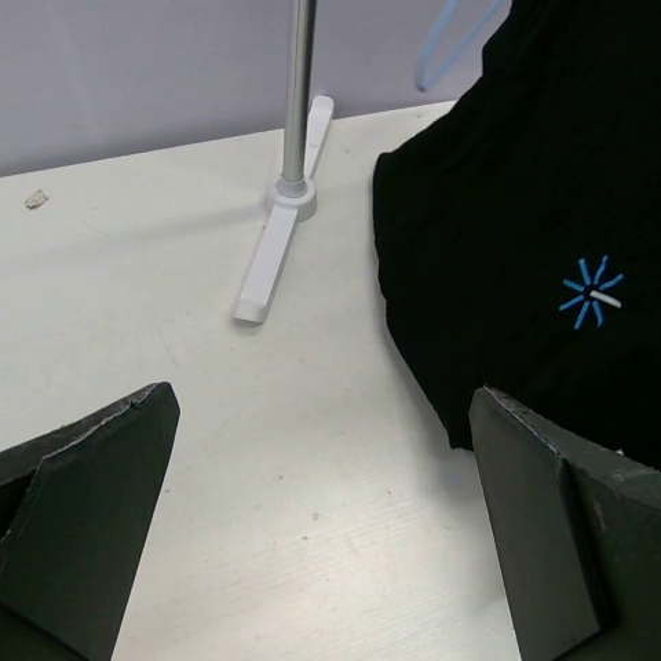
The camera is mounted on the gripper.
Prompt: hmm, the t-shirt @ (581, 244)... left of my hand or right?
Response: It's right for the t-shirt @ (581, 244).

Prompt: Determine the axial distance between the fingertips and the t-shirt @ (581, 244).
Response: It's 8.8 in.

